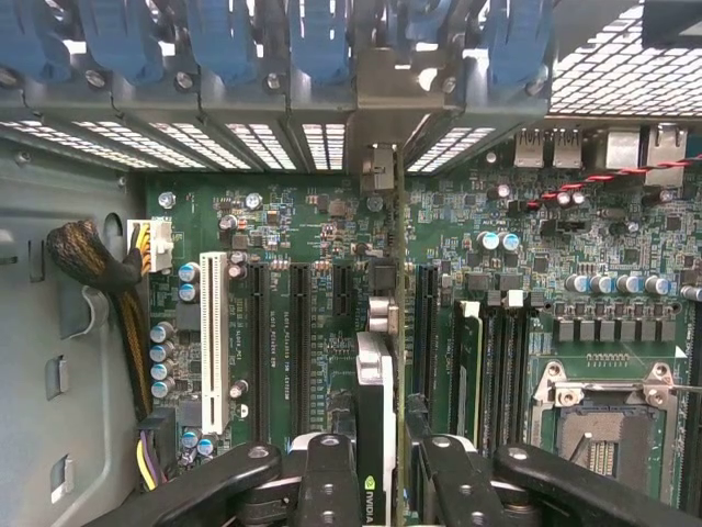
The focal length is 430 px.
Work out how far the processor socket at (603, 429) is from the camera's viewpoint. Roughly 21.9 cm.
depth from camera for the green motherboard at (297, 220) I'd estimate 21.0 cm.
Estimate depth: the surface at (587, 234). The depth is 21.3 cm.
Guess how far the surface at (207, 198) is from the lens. Estimated at 20.8 cm.
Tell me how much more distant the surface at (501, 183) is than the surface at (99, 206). 3.0 cm.
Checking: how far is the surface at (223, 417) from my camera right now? That's 20.6 cm.
